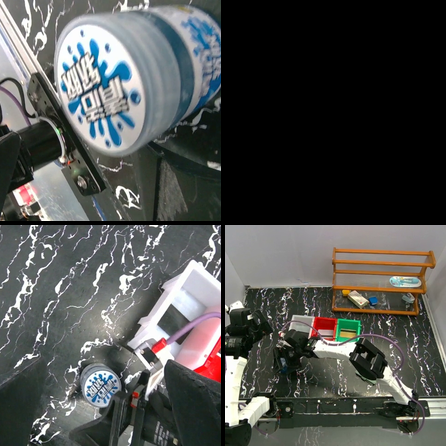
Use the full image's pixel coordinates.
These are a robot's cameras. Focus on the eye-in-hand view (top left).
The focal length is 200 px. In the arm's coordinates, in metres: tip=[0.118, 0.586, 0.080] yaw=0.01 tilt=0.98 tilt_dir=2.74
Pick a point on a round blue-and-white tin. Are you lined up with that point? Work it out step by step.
Round blue-and-white tin: at (127, 78)
Going straight down, the gripper lands at: (125, 112)
Gap right in the image ≈ 0.055 m
Gap up in the image ≈ 0.064 m
Image right, in the arm's axes = (cos(yaw), sin(yaw)) = (cos(0.01), sin(0.01)) = (1.000, 0.010)
Image up, in the arm's axes = (-sin(yaw), cos(yaw)) = (-0.010, 1.000)
Move = gap right * image right + gap up * image up = 0.055 * (1.000, 0.010) + 0.064 * (-0.010, 1.000) = (0.054, 0.065) m
Goal = tip + move = (0.118, 0.586) + (0.054, 0.065) = (0.172, 0.651) m
Distance to move = sqrt(0.054^2 + 0.065^2) = 0.085 m
Lined up (within 0.02 m)? 0.085 >= 0.02, so no
